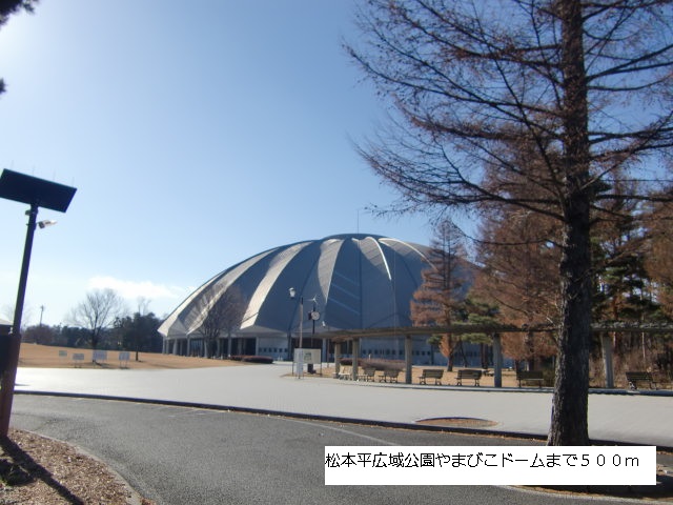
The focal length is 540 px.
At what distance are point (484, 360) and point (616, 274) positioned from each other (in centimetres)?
2461

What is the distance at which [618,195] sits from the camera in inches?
308

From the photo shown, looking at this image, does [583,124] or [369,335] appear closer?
[583,124]

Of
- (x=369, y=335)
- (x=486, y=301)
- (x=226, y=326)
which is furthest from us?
(x=226, y=326)

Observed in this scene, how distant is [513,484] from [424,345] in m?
65.6

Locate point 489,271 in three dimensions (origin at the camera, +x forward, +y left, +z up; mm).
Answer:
(14633, -4175, -531)

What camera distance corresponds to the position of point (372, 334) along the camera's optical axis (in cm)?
2864

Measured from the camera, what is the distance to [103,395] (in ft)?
59.1

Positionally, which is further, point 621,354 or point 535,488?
point 621,354

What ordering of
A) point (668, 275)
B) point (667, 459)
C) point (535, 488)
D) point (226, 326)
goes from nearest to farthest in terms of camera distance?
point (535, 488) < point (667, 459) < point (668, 275) < point (226, 326)

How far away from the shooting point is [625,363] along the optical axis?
1066 inches

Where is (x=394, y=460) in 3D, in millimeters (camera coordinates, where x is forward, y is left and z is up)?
(7441, -810, -2882)

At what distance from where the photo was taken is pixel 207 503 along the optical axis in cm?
581

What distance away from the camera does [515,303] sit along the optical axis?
87.7 ft

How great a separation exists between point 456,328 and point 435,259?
24.0 meters

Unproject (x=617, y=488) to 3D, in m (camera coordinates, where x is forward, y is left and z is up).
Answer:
(6.65, -3.49, -2.93)

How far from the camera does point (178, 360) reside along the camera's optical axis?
56.0 m

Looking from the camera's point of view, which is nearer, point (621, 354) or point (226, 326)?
point (621, 354)

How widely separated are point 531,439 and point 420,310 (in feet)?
122

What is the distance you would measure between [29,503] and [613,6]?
8.79m

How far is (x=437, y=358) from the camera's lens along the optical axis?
71812 mm

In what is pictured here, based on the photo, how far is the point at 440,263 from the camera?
154ft

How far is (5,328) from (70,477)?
149 inches
